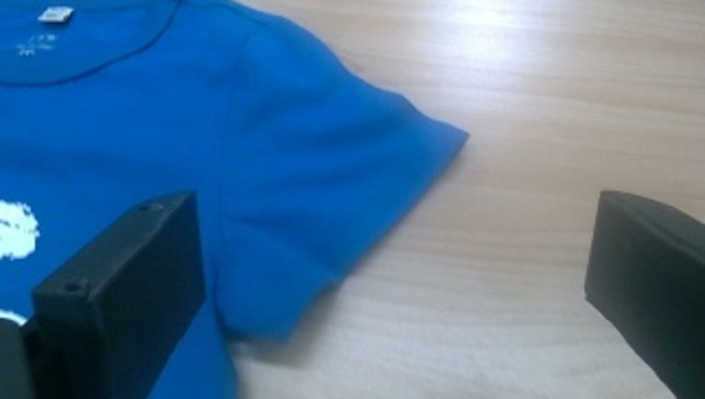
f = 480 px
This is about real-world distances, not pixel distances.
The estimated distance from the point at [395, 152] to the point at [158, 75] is 12 centimeters.
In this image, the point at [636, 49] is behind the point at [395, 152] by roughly 3 centimeters.
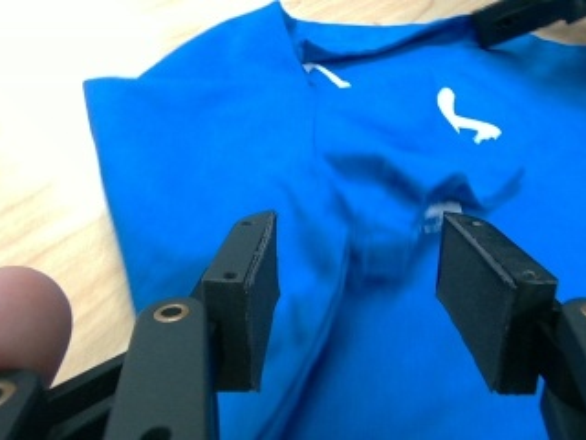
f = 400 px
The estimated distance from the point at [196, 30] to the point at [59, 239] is 17 centimeters.
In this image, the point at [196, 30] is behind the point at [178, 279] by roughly 13 centimeters.
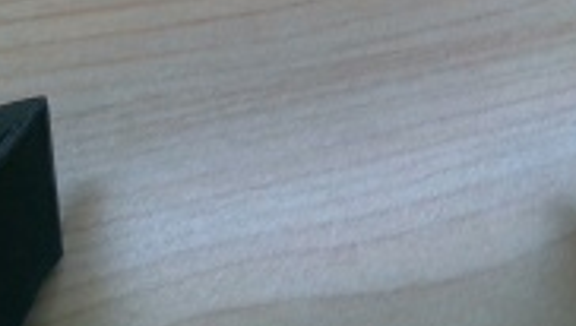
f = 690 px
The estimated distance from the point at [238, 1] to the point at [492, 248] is 6 centimeters.
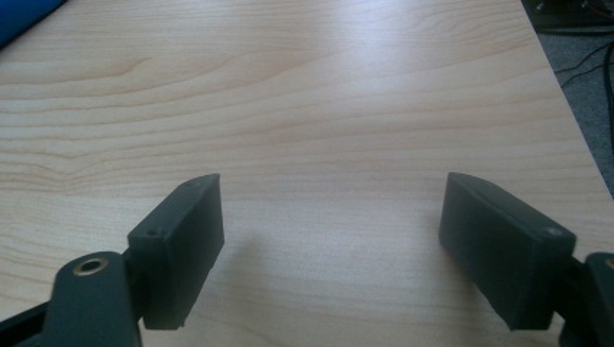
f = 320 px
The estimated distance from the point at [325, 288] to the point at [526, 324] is 5 centimeters.
